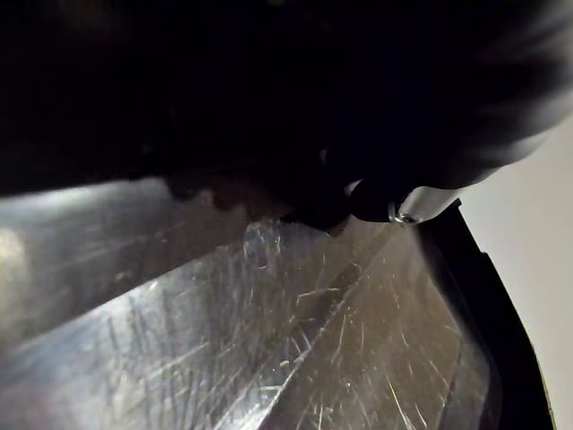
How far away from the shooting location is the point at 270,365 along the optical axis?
0.082 m

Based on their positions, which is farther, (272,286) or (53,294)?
(272,286)

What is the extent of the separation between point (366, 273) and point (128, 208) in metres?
0.094

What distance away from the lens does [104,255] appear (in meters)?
0.064

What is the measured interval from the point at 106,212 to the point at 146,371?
0.145 feet

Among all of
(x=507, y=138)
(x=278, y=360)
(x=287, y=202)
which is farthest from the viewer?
(x=287, y=202)

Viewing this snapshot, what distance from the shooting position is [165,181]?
84 millimetres

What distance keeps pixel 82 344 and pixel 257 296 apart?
0.145ft

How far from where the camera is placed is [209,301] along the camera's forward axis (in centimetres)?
7.3

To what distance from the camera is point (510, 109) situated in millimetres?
54

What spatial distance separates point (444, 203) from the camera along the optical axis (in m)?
0.093

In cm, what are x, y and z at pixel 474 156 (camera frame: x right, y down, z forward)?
(4.4, -1.6, 6.5)

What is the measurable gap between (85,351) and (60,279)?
0.060 feet

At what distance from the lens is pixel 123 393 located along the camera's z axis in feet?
0.228

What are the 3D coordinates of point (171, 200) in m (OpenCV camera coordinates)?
(-0.036, -0.007, 0.080)

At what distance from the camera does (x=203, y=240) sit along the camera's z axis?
0.253 ft

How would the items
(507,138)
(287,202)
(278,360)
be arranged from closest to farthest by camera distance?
(507,138) → (278,360) → (287,202)

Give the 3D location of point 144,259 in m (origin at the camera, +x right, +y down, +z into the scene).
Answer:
(-0.036, 0.009, 0.066)

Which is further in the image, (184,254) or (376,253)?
(376,253)

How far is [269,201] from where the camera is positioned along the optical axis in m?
0.101

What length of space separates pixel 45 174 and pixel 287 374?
0.287ft

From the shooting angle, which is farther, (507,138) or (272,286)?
(272,286)

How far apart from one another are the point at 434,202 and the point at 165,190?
8.7cm
